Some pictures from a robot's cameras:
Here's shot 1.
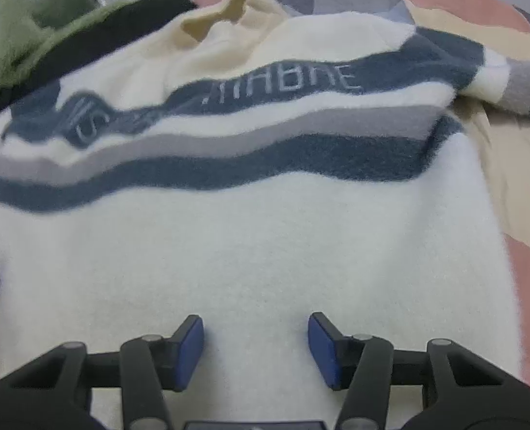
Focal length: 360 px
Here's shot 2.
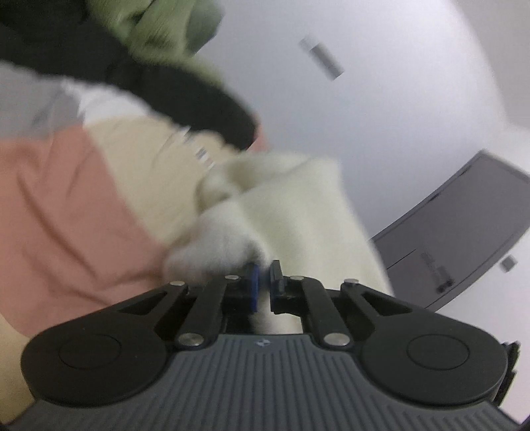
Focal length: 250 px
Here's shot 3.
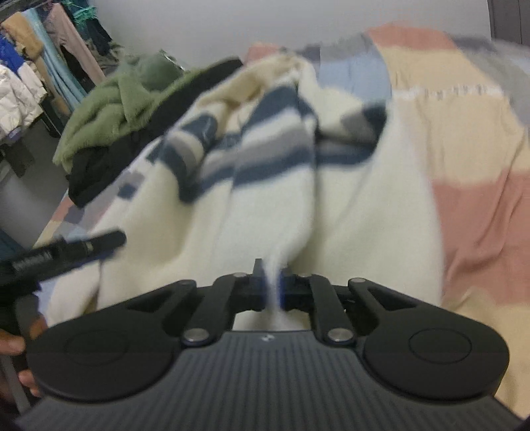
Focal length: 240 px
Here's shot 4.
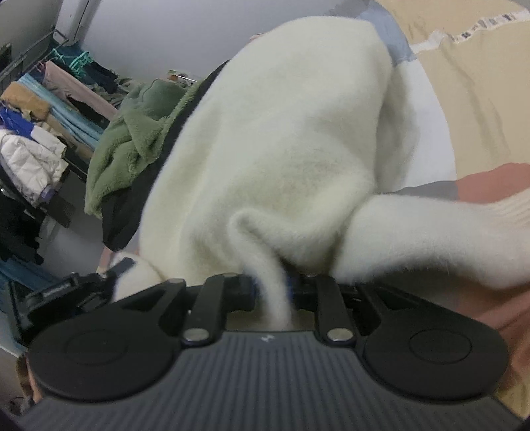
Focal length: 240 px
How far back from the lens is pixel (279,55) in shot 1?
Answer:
Pixel (279,55) in shot 1 sits about 0.372 m away.
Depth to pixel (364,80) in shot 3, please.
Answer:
It's 0.424 m away.
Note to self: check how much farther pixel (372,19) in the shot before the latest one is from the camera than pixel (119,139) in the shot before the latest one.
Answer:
Pixel (372,19) in the shot before the latest one sits 0.641 m further back.
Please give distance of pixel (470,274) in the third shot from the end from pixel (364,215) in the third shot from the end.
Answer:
~1.045 m
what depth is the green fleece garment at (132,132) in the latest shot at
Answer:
Roughly 0.647 m.
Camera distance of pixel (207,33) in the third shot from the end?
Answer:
I'd say 0.469 m.
